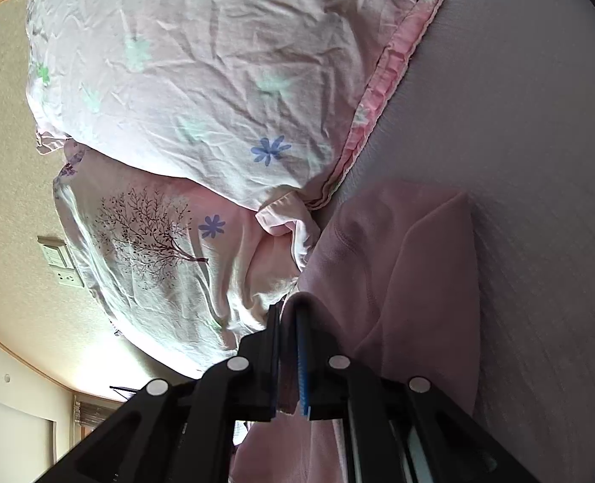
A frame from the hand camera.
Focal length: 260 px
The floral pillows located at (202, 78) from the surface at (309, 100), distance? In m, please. Approx. 0.062 m
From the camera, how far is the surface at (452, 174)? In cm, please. Approx. 10.6 cm
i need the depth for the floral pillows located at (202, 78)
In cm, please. Approx. 11.3 cm
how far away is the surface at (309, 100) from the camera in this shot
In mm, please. Approx. 137 mm
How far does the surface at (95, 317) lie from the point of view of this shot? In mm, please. Approx. 621 mm
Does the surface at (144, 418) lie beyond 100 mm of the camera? No
